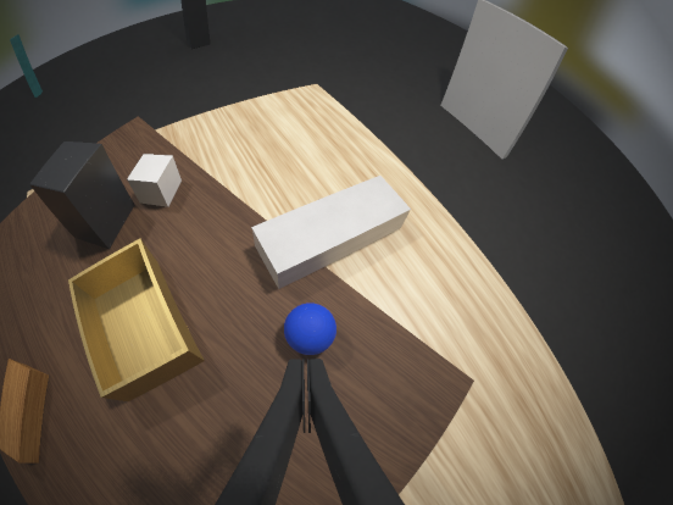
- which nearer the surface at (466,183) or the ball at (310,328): the ball at (310,328)
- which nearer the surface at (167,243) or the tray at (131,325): the tray at (131,325)
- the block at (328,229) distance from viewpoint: 10.0 in
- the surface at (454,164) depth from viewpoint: 58.4 in
